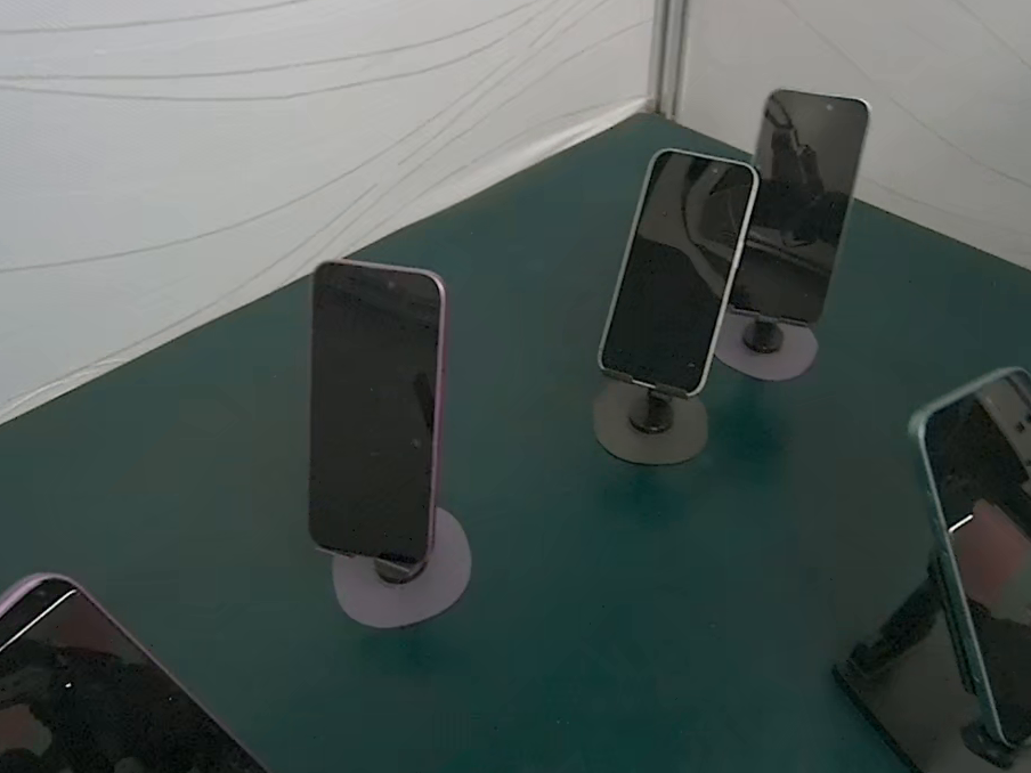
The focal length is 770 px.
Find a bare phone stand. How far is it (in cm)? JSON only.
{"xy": [387, 597], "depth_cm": 45.4}
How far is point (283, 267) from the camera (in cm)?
66.8
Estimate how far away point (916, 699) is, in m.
0.405
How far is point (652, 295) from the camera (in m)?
0.491
